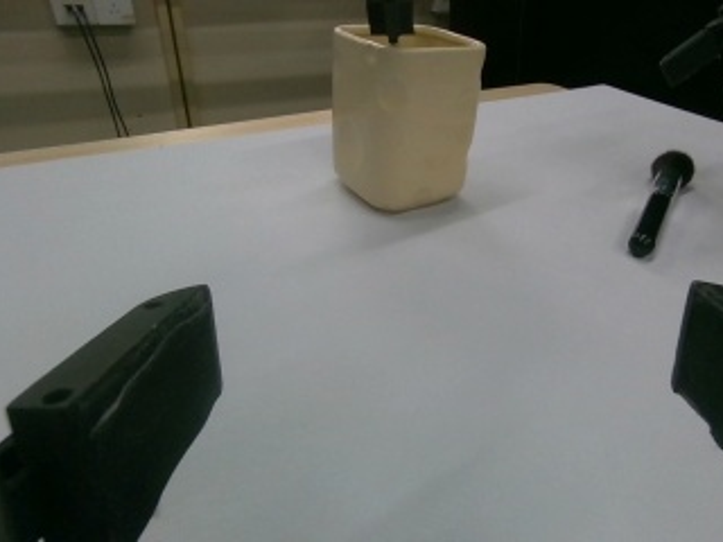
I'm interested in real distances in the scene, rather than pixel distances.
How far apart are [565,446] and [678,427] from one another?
0.178 ft

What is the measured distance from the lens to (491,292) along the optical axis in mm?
273

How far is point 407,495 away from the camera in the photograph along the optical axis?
0.174 m

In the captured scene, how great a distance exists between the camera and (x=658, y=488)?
17.6 cm

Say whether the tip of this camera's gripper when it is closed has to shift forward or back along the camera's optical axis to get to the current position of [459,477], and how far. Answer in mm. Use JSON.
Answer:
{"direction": "forward", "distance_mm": 67}

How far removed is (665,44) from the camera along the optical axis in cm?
105.4

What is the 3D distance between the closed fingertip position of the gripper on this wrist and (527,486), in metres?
0.106

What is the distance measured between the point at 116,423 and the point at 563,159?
454mm

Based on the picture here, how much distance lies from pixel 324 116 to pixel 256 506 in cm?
48.0

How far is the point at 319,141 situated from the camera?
44.9 cm

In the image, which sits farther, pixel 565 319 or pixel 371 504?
pixel 565 319

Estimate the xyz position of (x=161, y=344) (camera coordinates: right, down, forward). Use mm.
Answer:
(-30, 11, 77)

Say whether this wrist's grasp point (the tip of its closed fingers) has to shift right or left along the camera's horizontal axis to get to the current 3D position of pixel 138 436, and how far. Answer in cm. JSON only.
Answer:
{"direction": "left", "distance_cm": 4.9}

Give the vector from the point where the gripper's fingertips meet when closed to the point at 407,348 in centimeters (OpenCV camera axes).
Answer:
(0.4, 3.0, 12.2)

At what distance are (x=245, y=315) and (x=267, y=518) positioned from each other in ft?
0.355

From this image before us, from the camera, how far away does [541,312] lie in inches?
10.21

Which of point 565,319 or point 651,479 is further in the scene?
point 565,319

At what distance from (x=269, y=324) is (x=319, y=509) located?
10.1 centimetres

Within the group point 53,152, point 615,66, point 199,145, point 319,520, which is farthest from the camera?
point 615,66

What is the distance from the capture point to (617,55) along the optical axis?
3.833ft

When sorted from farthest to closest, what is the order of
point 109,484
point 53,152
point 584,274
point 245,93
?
1. point 245,93
2. point 53,152
3. point 584,274
4. point 109,484

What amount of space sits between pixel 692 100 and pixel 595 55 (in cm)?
30.4

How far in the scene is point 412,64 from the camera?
0.920 feet

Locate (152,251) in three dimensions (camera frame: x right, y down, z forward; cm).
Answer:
(-12.2, -1.1, 29.7)

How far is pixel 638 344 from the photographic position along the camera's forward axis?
0.791 feet

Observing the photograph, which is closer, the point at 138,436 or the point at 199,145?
the point at 138,436

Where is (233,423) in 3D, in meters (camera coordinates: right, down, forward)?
(-0.050, 0.061, 0.199)
